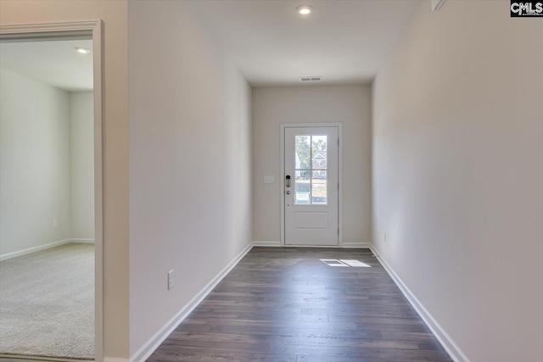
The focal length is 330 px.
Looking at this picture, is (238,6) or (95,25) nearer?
(95,25)

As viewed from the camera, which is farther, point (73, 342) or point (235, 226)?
point (235, 226)

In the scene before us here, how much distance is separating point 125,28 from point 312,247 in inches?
173

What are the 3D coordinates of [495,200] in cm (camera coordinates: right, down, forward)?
(105, 9, 155)

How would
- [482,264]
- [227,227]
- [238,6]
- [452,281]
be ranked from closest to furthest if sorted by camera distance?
[482,264]
[452,281]
[238,6]
[227,227]

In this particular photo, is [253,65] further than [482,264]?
Yes

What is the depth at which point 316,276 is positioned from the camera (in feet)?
12.3

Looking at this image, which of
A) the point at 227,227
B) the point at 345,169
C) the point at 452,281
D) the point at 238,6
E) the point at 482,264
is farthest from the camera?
the point at 345,169

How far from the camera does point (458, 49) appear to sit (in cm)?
197

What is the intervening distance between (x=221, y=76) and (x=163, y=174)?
190 centimetres

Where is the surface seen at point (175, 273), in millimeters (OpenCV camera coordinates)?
(-724, 695, 2473)

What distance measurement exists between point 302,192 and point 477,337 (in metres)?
3.94

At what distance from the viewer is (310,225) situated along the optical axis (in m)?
5.55

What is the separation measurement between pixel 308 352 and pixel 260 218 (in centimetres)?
360

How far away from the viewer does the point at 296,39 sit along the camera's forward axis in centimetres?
360

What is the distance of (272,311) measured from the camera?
2752 millimetres

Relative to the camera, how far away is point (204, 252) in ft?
10.3

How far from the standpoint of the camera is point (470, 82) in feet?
5.93

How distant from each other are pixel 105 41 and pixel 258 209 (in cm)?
407

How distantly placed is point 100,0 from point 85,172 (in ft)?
15.2

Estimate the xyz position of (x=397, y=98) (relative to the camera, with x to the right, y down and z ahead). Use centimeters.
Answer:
(136, -89, 355)

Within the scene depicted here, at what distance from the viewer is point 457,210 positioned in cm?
197

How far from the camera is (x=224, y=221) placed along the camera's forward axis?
3.85 m
